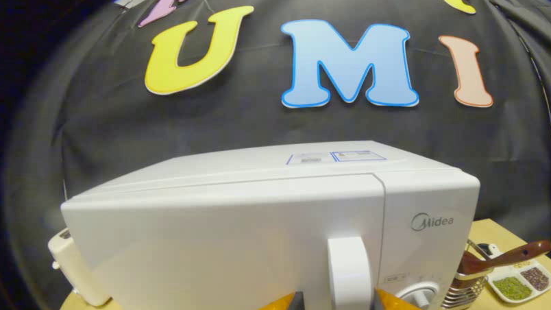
* **range to pixel [340, 215]:** 4 inches
* **pixel [437, 289]–pixel [481, 280] distance:** 6 inches
* **distance from pixel [337, 285] to pixel [351, 122]:** 18 inches
* **depth of pixel [351, 122]:** 19 inches
* **depth separation pixel [337, 285] to pixel [482, 144]:** 13 inches
* **measured depth of pixel [437, 289]:** 4 inches
* **pixel [277, 100] distance from lens:** 21 inches
* **pixel [481, 280] camera range:** 6 inches
